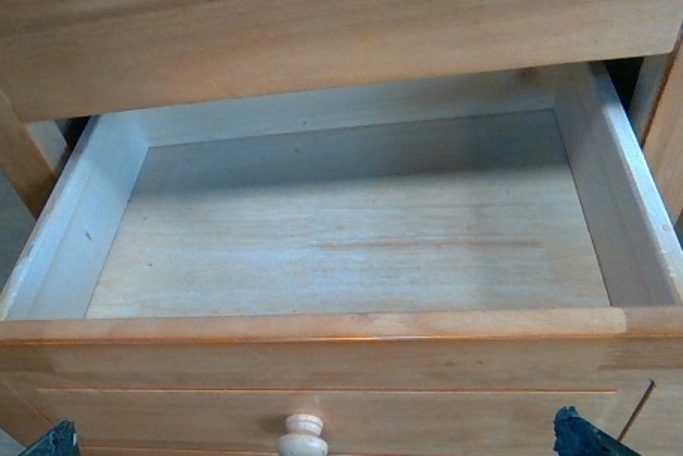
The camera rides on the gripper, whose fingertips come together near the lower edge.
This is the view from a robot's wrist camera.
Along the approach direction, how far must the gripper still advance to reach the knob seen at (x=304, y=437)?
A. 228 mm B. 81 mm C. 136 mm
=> C
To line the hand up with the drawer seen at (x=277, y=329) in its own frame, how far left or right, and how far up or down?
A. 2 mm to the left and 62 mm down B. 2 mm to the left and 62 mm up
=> A
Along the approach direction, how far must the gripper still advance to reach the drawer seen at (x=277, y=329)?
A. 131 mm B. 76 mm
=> A
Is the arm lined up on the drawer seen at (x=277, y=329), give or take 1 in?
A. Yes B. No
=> B
